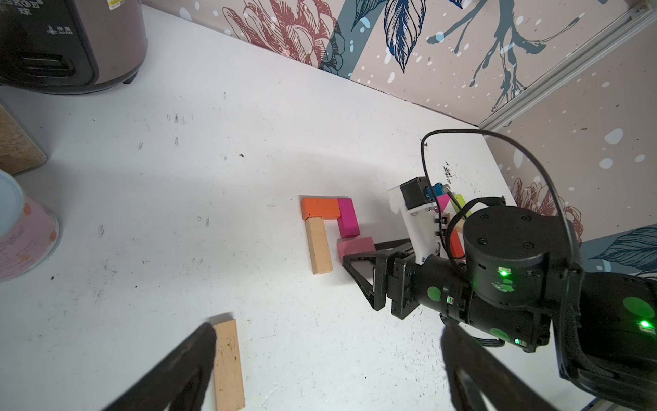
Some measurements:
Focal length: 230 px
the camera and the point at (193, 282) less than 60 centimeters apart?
yes
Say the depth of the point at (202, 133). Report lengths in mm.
335
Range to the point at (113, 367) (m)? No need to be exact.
0.20
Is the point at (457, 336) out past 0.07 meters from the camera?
yes
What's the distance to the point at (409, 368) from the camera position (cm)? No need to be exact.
33
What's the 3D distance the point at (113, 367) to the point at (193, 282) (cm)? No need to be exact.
9
